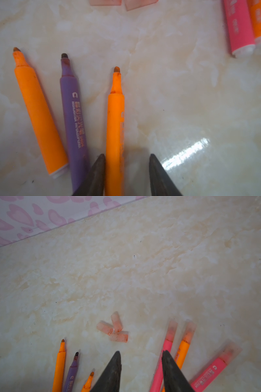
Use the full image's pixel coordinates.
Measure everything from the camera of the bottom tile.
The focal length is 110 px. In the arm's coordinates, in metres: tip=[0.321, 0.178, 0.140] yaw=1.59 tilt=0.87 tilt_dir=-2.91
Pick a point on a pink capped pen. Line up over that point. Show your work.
Pink capped pen: at (167, 345)
Spot straight below the gripper: (156, 348)
Offset right in the image ≈ 0.022 m
Offset up in the image ≈ 0.005 m
Image right, in the arm's axes = (cos(yaw), sin(yaw)) = (cos(1.59), sin(1.59)) = (-0.019, 1.000)
Image up, in the arm's axes = (-sin(yaw), cos(yaw)) = (-1.000, -0.019)
Move = offset right * image right + offset up * image up = 0.022 * (-0.019, 1.000) + 0.005 * (-1.000, -0.019) = (-0.005, 0.022) m
Goal = tip + move = (0.321, 0.178) + (-0.005, 0.022) = (0.316, 0.200) m
Distance to move = sqrt((-0.005)^2 + 0.022^2) = 0.023 m
Lined up to begin with (within 0.02 m)? 0.023 >= 0.02, so no
